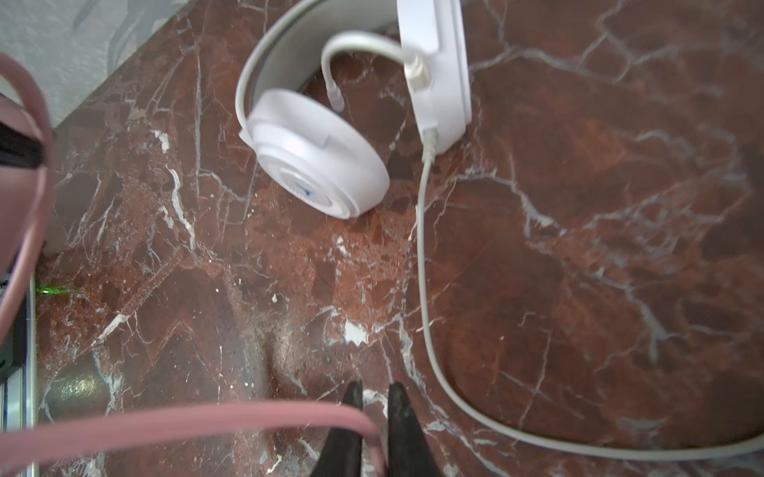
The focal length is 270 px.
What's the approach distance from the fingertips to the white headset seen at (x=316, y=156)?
8.8 cm
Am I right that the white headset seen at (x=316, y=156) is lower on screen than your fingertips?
no
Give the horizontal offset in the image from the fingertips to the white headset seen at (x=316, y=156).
2.8 cm to the left
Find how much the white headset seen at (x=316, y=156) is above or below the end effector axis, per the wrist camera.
6.0 cm up
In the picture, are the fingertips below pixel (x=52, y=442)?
no
